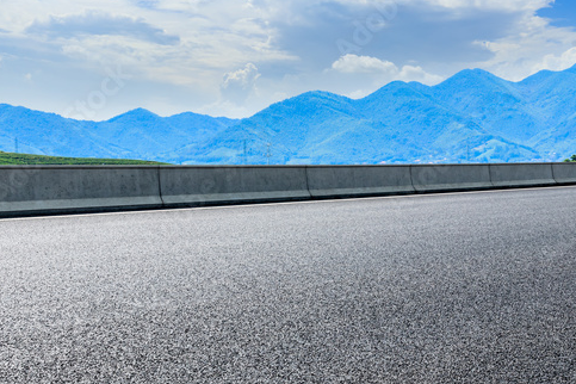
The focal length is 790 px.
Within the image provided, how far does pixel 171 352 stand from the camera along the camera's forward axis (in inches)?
166

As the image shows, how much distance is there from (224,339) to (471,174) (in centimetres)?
1963

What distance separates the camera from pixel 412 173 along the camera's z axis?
2123 cm

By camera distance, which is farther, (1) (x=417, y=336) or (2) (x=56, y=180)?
(2) (x=56, y=180)

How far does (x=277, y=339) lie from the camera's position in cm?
450

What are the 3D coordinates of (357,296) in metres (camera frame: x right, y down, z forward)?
(0.51, 0.77, 5.78)

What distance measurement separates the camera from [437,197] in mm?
18411

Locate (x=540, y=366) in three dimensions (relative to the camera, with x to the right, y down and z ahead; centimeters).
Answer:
(126, 87, 390)

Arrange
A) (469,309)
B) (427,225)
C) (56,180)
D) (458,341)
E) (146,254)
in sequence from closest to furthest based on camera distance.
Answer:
1. (458,341)
2. (469,309)
3. (146,254)
4. (427,225)
5. (56,180)

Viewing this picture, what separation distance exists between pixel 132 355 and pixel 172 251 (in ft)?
14.2

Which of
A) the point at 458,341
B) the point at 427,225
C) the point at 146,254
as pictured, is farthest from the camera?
the point at 427,225

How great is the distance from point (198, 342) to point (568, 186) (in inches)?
901

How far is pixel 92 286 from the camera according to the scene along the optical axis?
6.25m

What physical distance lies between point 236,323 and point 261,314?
311 mm

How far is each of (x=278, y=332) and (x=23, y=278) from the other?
290 centimetres

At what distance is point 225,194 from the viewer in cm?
1642

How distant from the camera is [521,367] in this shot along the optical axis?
389 centimetres

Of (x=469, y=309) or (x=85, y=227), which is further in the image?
(x=85, y=227)

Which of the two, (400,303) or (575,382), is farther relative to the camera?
(400,303)

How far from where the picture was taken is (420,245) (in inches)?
347

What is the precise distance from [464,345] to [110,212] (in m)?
10.6

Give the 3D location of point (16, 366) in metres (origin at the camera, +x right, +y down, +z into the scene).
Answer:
(-1.34, 0.86, 3.97)

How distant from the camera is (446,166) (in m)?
22.5
